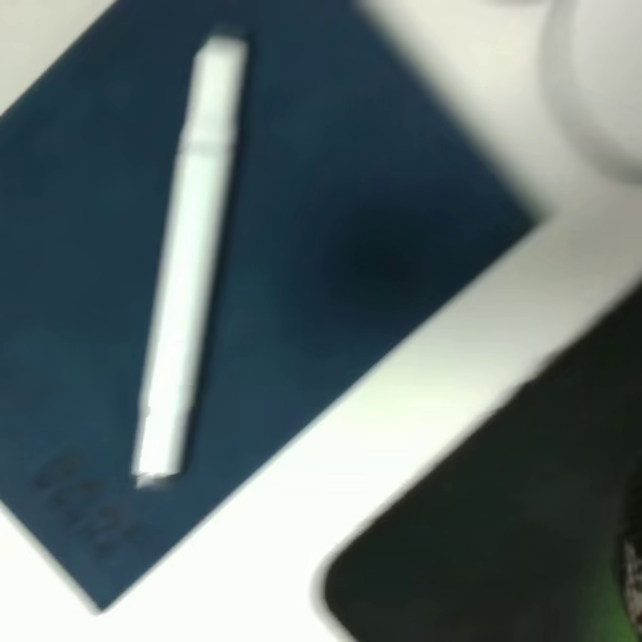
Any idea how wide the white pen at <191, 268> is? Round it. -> 0.02 m
